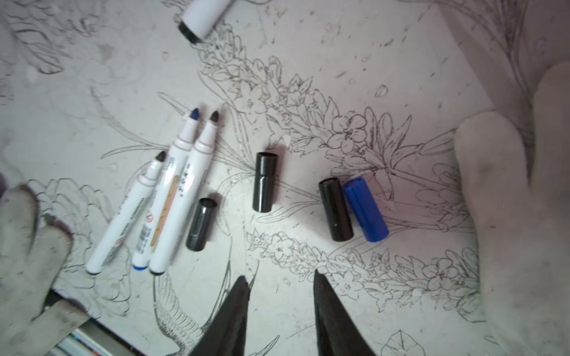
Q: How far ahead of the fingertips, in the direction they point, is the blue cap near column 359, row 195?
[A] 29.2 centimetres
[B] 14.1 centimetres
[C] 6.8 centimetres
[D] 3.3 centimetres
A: [D] 3.3 centimetres
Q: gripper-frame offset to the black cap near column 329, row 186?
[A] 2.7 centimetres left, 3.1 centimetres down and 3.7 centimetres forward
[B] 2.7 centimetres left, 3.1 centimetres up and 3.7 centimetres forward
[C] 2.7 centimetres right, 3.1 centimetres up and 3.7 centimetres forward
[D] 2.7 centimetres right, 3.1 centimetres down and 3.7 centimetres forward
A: [C] 2.7 centimetres right, 3.1 centimetres up and 3.7 centimetres forward
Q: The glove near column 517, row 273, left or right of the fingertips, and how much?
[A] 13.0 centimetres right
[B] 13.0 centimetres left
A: [A] 13.0 centimetres right
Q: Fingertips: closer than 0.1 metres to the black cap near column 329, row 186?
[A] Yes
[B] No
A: [A] Yes
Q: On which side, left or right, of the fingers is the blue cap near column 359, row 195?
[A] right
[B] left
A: [A] right
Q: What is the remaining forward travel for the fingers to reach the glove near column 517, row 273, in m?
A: 0.014 metres
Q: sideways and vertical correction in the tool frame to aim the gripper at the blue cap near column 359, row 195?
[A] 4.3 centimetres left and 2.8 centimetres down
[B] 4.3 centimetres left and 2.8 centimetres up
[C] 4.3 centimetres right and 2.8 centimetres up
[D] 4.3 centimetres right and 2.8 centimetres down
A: [C] 4.3 centimetres right and 2.8 centimetres up
